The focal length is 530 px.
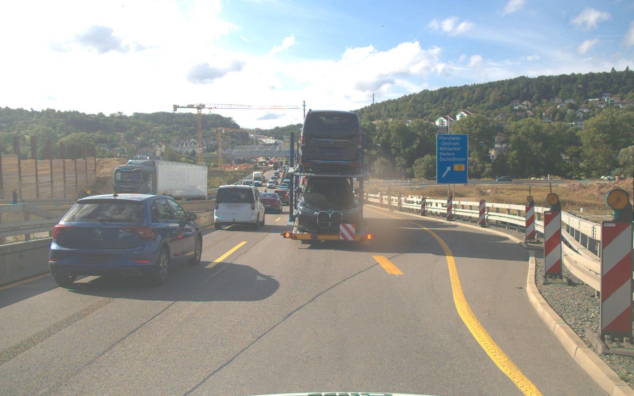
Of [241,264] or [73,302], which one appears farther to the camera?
[241,264]

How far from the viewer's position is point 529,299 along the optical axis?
316 inches

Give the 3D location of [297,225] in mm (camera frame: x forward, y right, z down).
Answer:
(16331, -746, 903)

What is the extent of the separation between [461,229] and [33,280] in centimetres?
1780

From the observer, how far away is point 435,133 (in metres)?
33.8

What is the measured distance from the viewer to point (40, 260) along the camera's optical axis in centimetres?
781

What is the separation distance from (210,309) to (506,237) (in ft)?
48.8

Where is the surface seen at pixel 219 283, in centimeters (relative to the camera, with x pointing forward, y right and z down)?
(873, -169, 139)

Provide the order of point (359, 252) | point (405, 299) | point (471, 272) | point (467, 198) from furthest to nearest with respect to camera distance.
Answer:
point (467, 198) → point (359, 252) → point (471, 272) → point (405, 299)

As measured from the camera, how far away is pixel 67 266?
7.83 m

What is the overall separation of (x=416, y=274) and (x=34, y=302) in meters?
6.46

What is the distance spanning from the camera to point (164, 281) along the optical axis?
28.0 feet

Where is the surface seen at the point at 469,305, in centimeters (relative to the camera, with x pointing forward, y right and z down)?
(753, 208, 148)

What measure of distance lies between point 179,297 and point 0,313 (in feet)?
7.12

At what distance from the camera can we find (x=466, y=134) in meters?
33.7

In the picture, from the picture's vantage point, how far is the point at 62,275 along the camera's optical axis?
788cm

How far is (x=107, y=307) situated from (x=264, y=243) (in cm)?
868

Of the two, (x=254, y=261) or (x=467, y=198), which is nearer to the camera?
(x=254, y=261)

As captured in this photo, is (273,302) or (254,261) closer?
(273,302)

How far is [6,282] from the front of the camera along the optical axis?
27.4 feet

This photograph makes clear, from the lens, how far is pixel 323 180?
1667 centimetres

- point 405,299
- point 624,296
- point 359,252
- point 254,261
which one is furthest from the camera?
point 359,252

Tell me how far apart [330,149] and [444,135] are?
65.8 ft
